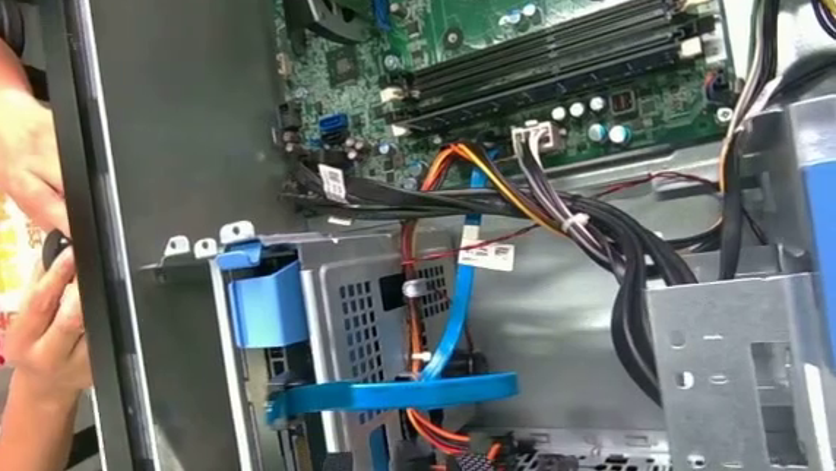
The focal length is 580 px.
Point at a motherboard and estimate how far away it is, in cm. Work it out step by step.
Pixel: (437, 21)
Endpoints: (278, 43), (725, 43)
Apparent size = 725 - 278 = 447 px
Actual size ≈ 25.2 cm
Depth = focal length × actual size / apparent size = 580 × 25.2 / 447 = 32.7 cm
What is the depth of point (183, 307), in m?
0.282
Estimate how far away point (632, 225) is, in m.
0.225
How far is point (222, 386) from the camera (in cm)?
30.2
